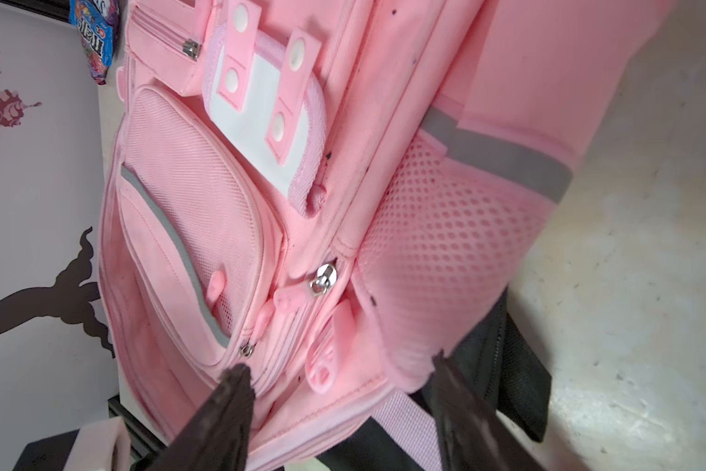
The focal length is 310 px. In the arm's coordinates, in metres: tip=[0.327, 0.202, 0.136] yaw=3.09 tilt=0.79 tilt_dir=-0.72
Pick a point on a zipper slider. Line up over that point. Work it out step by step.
Zipper slider: at (321, 280)
Spot straight below the gripper: (402, 340)
Error right in the picture ≈ -0.044 m
Error up in the picture ≈ 0.016 m
Picture right, in the arm's axes = (cos(yaw), sin(yaw)) = (cos(3.09), sin(3.09)) = (-0.999, 0.052)
Picture up, in the arm's axes = (-sin(yaw), cos(yaw)) = (-0.052, -0.999)
Move = error right × picture right + error up × picture up = -0.044 × (-0.999, 0.052) + 0.016 × (-0.052, -0.999) = (0.043, -0.018) m
New position = tip + move = (0.327, 0.202) + (0.043, -0.018) = (0.370, 0.184) m
Distance to move = √(0.043² + (-0.018)²) = 0.047 m
Lined up before moving (within 0.02 m)? 0.047 ≥ 0.02, so no
